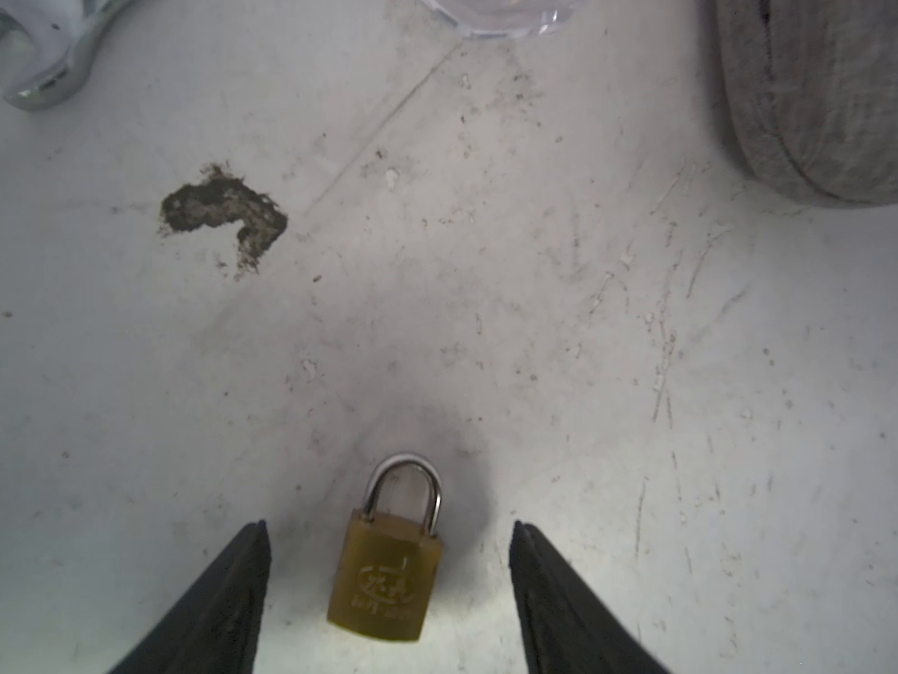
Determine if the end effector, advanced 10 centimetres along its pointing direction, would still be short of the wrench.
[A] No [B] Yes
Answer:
[A]
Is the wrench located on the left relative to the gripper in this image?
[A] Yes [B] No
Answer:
[A]
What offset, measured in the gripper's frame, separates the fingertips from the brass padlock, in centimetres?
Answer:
Left: 0.0 centimetres, down: 0.1 centimetres and back: 0.1 centimetres
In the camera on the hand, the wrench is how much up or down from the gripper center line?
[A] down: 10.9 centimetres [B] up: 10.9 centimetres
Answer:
[B]
